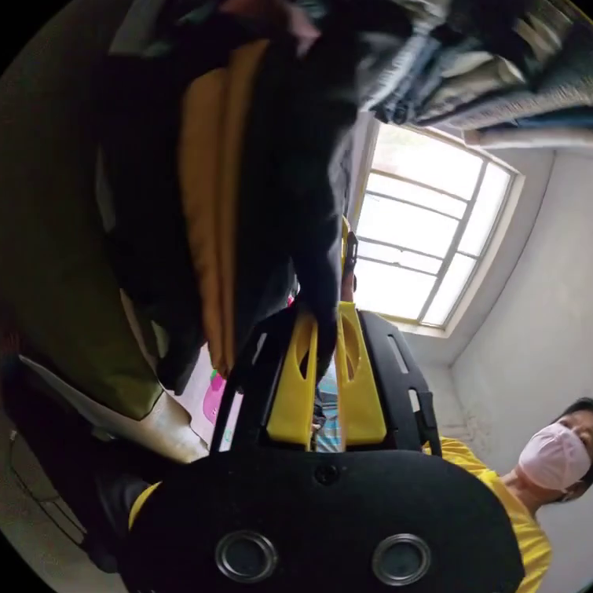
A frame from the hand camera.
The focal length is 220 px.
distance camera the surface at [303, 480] 4.3 centimetres
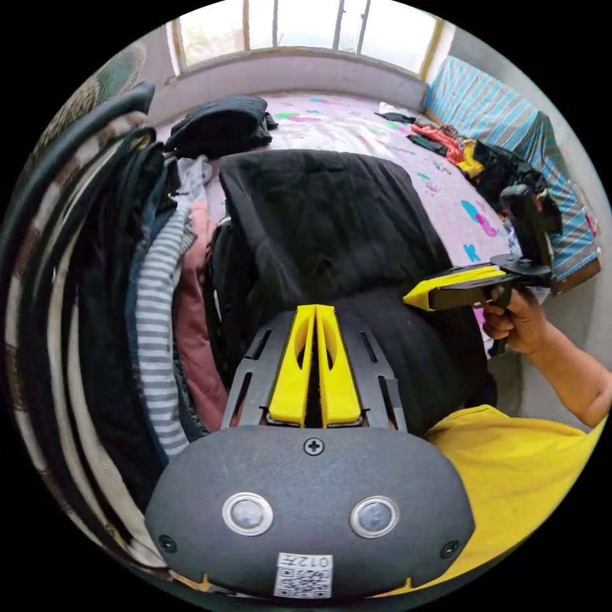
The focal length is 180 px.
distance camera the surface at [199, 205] 28.0 centimetres
